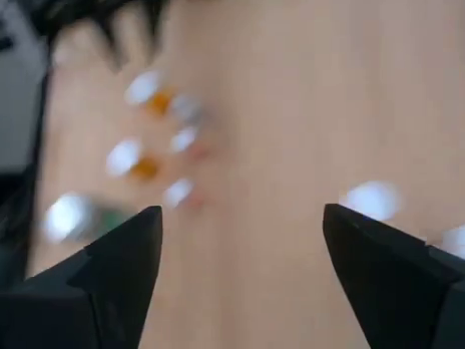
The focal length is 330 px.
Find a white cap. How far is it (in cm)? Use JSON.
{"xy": [143, 88], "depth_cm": 56.0}
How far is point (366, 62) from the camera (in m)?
0.435
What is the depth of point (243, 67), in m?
0.502
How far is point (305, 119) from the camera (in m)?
0.446
